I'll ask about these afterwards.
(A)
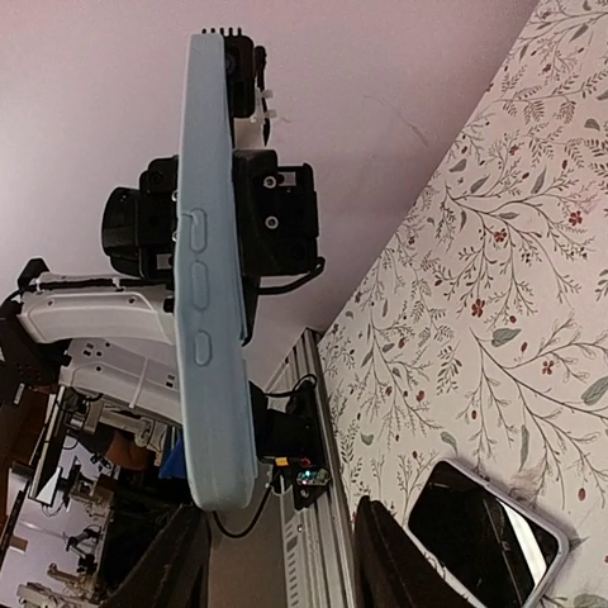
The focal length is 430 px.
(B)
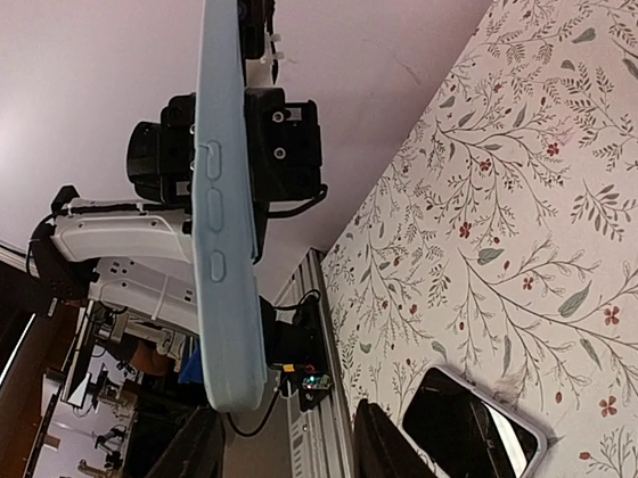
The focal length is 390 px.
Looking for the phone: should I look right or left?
Right
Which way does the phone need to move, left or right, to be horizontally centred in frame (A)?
Left
